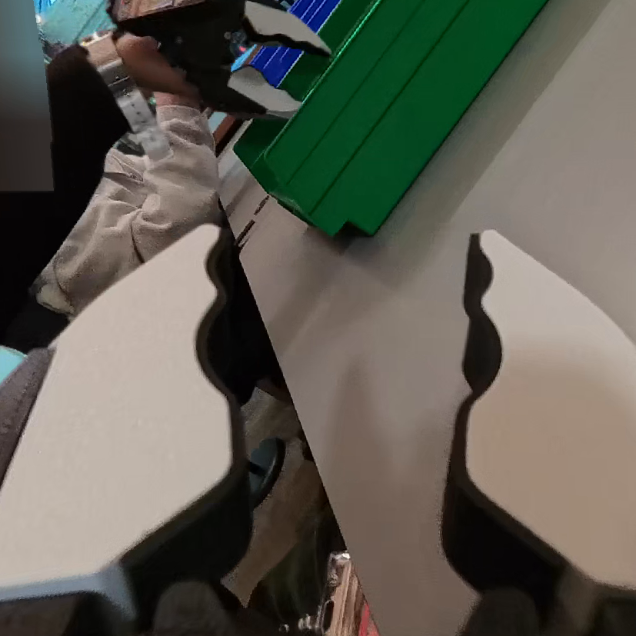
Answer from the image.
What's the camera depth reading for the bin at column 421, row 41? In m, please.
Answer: 0.417m
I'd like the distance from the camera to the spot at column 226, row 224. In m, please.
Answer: 1.120m
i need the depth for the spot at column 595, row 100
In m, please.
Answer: 0.308m
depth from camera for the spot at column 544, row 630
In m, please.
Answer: 0.071m
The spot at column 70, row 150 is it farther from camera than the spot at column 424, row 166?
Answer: yep
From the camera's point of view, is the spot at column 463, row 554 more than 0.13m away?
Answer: nope
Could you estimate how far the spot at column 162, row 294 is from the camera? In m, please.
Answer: 0.106m
